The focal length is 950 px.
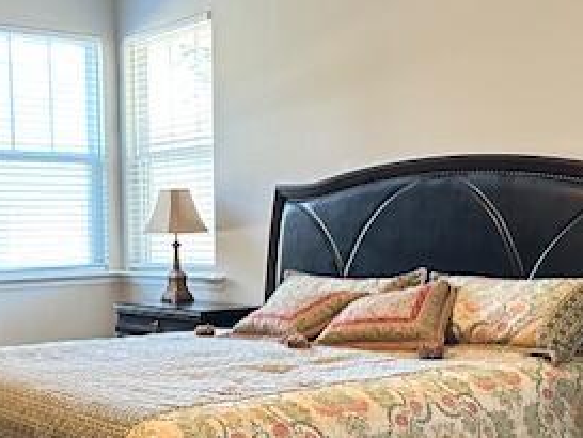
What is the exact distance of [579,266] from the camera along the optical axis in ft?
11.7

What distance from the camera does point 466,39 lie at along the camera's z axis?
408cm

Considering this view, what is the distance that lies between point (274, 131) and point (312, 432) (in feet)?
9.21

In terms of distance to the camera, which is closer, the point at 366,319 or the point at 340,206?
the point at 366,319

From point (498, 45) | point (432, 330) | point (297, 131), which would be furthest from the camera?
point (297, 131)

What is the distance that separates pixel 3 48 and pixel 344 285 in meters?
2.73

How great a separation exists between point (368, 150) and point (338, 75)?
1.36 ft

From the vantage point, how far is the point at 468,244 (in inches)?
153

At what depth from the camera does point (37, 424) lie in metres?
2.39

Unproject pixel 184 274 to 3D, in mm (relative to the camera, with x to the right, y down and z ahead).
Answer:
(-607, 316, 5316)

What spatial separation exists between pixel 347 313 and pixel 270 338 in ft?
1.16

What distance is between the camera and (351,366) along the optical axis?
9.70 ft

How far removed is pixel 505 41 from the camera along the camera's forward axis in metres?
3.96

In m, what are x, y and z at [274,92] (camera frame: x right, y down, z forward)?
(-0.09, -0.64, 4.92)

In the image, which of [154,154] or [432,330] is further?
[154,154]

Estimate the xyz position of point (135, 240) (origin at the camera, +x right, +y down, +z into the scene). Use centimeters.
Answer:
(-99, 14, 593)

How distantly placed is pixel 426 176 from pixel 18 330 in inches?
107

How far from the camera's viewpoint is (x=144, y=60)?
5.81 metres

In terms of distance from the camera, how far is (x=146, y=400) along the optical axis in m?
2.36

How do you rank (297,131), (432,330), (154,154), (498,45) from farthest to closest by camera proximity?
1. (154,154)
2. (297,131)
3. (498,45)
4. (432,330)

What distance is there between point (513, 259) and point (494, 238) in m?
0.12

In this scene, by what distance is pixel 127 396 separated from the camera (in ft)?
7.95
